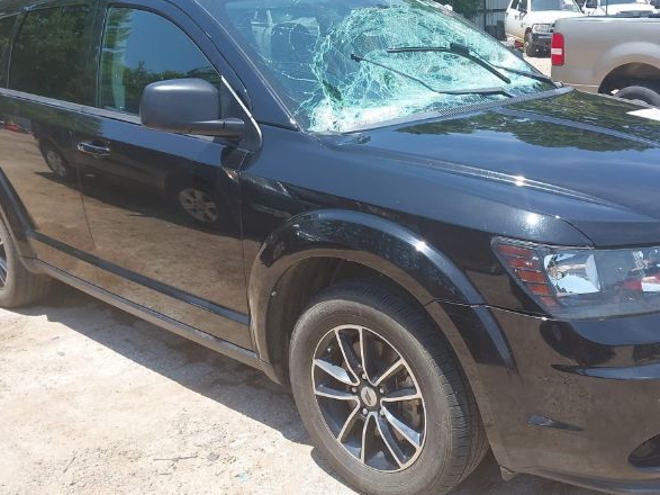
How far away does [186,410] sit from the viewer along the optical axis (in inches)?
150

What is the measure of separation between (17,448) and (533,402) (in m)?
2.26

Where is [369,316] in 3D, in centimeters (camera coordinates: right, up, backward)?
(13, -23, -274)

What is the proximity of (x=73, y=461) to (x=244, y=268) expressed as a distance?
42.8 inches

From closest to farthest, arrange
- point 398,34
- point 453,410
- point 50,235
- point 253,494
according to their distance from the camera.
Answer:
point 453,410 < point 253,494 < point 398,34 < point 50,235

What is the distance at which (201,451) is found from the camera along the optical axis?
3456mm

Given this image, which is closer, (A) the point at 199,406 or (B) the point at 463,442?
(B) the point at 463,442

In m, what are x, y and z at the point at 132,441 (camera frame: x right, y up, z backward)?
(-0.82, -0.81, -3.57)

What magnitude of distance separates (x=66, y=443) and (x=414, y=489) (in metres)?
1.58

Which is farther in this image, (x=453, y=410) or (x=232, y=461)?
(x=232, y=461)

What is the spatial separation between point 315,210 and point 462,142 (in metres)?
0.56

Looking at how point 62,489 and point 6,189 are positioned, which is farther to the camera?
point 6,189

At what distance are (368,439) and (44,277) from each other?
271 cm

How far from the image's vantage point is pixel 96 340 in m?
4.68

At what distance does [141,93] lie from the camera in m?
3.66

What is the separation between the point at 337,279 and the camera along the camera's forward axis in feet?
10.1

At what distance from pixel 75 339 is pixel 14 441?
111 cm

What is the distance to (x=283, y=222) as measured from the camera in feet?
9.72

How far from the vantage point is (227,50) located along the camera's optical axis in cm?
327

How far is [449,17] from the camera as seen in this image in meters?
4.22

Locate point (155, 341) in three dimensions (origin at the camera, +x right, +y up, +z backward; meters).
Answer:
(-0.94, -0.51, -4.61)

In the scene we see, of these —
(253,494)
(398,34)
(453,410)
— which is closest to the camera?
(453,410)

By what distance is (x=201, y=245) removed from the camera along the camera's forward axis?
337cm
